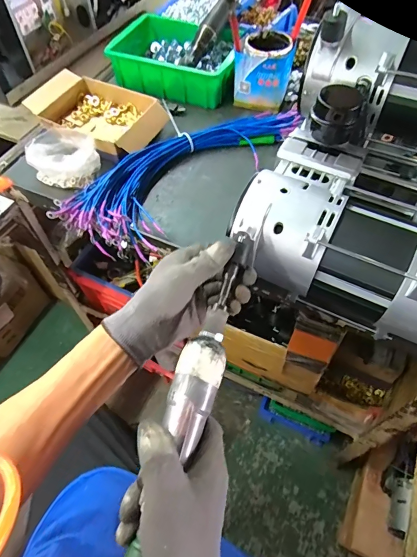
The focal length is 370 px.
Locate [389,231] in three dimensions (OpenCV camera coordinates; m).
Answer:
(0.188, -0.049, 0.383)

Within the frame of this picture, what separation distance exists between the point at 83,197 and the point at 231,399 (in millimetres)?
822

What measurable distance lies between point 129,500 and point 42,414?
111mm

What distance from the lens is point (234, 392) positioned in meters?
1.161

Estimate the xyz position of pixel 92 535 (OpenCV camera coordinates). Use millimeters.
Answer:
(-144, 319, 460)

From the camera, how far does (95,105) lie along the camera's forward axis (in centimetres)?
71.5

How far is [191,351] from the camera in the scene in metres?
0.330

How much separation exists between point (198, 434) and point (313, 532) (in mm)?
890

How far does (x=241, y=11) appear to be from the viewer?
0.798 metres

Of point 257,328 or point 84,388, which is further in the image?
point 257,328

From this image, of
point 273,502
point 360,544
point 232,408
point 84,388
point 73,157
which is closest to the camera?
point 84,388

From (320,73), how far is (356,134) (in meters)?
0.088

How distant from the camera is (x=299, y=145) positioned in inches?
18.51

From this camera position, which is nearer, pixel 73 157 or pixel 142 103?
pixel 73 157

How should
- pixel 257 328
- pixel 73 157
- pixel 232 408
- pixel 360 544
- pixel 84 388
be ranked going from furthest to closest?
pixel 232 408 → pixel 360 544 → pixel 257 328 → pixel 73 157 → pixel 84 388

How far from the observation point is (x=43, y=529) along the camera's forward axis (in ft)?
1.548

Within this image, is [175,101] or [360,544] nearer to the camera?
[175,101]

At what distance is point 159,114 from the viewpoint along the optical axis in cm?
66.0

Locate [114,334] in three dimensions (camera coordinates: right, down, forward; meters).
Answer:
(-0.088, 0.053, 0.346)

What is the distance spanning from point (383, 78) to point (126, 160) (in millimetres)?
379

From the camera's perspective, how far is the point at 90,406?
355 mm

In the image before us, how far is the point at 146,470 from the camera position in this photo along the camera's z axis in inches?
10.67

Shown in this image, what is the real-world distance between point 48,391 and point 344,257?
1.040 feet
